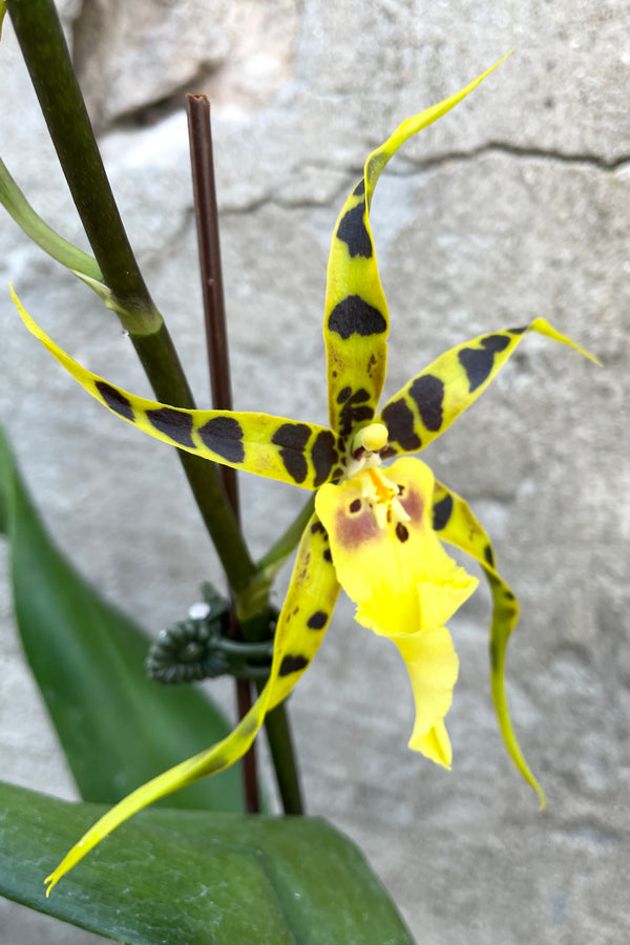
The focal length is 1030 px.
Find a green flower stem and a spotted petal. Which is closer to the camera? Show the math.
Green flower stem: pixel (284, 758), depth ≈ 29.2 cm
Spotted petal: pixel (364, 287), depth ≈ 23.6 cm
Comparison: 23.6 < 29.2
Answer: spotted petal
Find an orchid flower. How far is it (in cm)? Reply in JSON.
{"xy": [352, 498], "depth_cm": 24.9}
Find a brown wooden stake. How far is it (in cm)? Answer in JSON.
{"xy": [217, 348], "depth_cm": 26.6}
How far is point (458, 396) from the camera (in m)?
0.254
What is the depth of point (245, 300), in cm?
38.5
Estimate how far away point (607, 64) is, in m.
0.310
